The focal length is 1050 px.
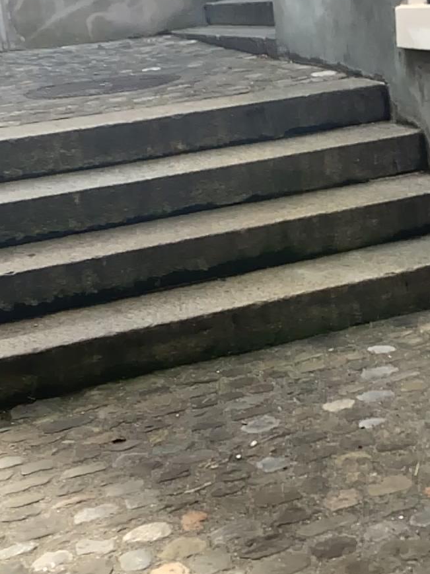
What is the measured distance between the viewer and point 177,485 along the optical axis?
7.88ft

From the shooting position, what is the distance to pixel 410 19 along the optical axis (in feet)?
11.5

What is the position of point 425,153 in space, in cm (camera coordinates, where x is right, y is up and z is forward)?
(79, 50, 389)

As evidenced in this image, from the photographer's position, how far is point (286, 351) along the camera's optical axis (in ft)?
10.2

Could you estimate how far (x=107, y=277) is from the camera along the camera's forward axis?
3.36 meters

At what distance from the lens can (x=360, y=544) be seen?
2050mm

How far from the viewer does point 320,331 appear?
10.6 feet

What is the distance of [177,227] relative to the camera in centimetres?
353

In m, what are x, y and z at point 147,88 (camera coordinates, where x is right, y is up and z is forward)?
(-0.28, 0.83, 4.40)

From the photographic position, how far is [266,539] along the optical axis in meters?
2.12

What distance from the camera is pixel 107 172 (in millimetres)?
3698

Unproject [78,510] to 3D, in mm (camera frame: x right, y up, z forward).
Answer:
(-292, -477, 2347)
